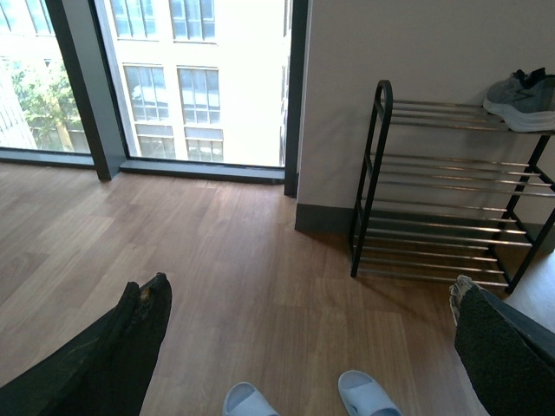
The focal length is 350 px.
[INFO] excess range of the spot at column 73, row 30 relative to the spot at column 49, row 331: 356 millimetres
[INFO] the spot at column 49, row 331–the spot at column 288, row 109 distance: 899 millimetres
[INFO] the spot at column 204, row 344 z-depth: 775 millimetres
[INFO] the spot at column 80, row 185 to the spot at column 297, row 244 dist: 929 millimetres
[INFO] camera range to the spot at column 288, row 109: 1129 millimetres
